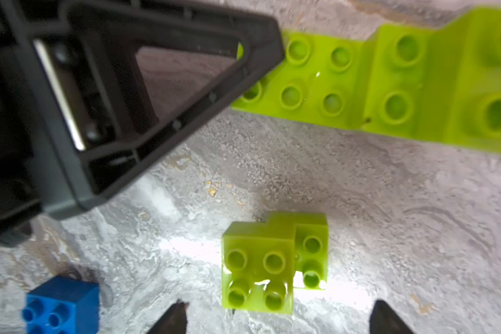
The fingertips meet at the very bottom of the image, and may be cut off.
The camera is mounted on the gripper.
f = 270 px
how far the blue brick @ (61,304) from gripper fingers
Report lengths in inches. Format: JSON
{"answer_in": 5.5}
how far the green lego brick @ (486,83) from gripper fingers
Report lengths in inches. Format: JSON
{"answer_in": 3.5}
how far the lime-green brick @ (278,249) from gripper fingers
Report lengths in inches. Format: JSON
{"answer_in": 1.0}
